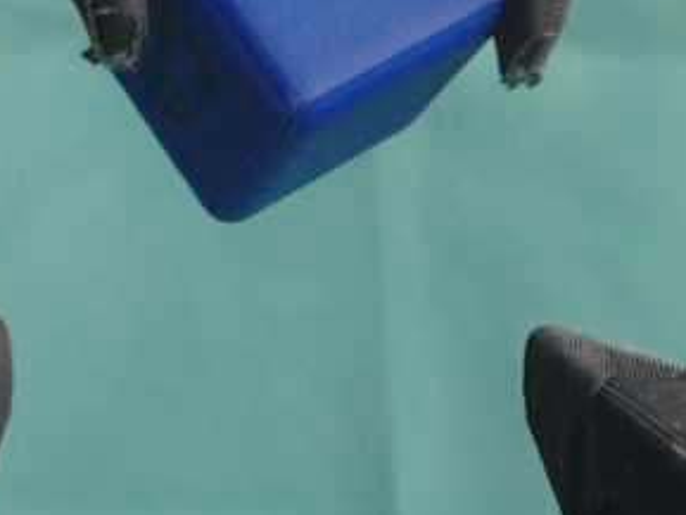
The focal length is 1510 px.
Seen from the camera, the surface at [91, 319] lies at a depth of 52.3 centimeters.
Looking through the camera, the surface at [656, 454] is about 12.8 centimeters away.
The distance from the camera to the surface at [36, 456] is 48.4 centimeters.
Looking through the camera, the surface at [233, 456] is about 49.5 centimeters away.
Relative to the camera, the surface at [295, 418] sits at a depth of 50.8 centimeters.
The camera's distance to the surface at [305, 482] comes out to 49.2 centimeters.
